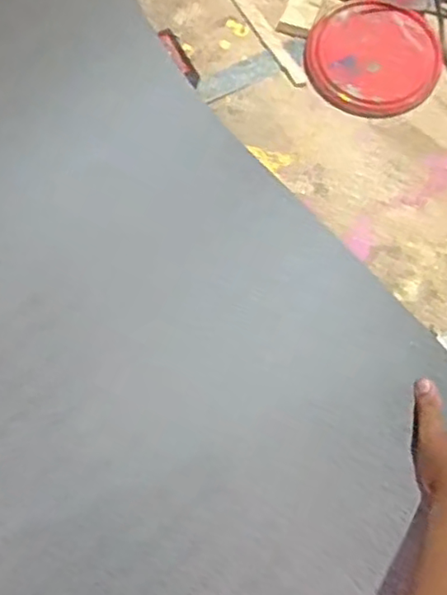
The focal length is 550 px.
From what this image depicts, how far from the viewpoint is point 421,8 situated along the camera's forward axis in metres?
0.835

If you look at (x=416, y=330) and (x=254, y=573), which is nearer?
(x=254, y=573)

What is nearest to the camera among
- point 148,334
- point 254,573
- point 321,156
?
point 254,573

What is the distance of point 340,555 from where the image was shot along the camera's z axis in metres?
0.580

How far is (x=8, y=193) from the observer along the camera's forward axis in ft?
2.133

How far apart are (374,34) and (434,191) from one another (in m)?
0.238

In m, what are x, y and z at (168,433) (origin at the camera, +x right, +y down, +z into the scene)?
(-0.063, 0.154, 0.601)

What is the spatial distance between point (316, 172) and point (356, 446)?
352mm

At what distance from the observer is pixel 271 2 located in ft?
2.754

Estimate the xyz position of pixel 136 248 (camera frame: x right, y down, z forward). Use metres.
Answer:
(-0.107, -0.057, 0.653)

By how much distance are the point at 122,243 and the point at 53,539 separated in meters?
0.348

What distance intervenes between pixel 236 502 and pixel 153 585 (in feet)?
0.405

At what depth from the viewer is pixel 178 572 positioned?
551mm

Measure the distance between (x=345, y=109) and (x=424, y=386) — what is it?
38.7 centimetres

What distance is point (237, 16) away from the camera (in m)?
0.825

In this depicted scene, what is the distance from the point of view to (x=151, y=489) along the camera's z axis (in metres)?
0.581

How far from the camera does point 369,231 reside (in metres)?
0.729

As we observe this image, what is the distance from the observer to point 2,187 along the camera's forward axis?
649mm

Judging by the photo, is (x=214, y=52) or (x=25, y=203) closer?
(x=25, y=203)

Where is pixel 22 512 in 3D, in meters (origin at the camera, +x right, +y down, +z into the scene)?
(-0.220, 0.236, 0.557)

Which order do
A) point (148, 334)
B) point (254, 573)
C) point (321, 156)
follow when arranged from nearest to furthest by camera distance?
1. point (254, 573)
2. point (148, 334)
3. point (321, 156)

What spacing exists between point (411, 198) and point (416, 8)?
287 millimetres

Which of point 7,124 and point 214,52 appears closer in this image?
point 7,124
